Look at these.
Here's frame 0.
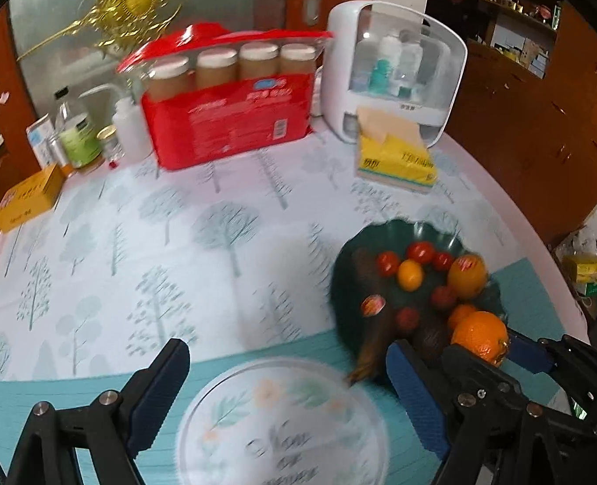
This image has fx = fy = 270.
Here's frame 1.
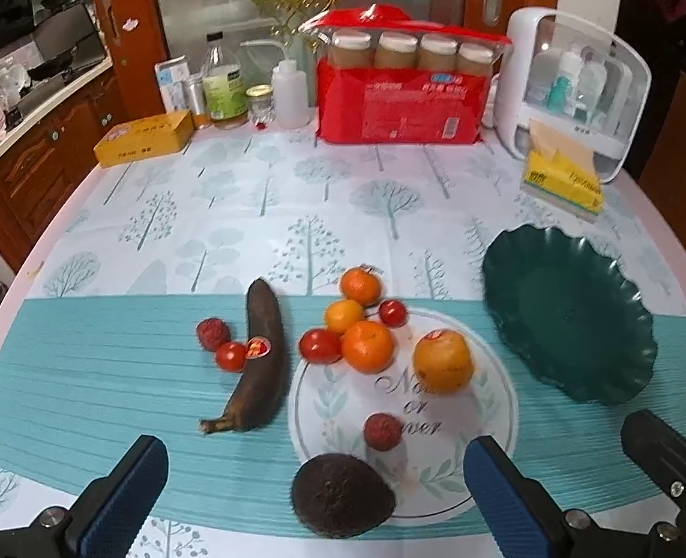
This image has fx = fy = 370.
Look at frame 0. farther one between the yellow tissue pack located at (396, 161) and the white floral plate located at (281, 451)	the yellow tissue pack
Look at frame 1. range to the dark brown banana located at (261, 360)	28.4 centimetres
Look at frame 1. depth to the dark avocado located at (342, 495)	19.5 centimetres
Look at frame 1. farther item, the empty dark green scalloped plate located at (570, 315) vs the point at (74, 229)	the point at (74, 229)
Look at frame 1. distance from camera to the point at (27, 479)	21.6 centimetres
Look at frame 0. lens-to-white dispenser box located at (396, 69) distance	41.7 centimetres
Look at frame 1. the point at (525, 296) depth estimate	36.9 centimetres
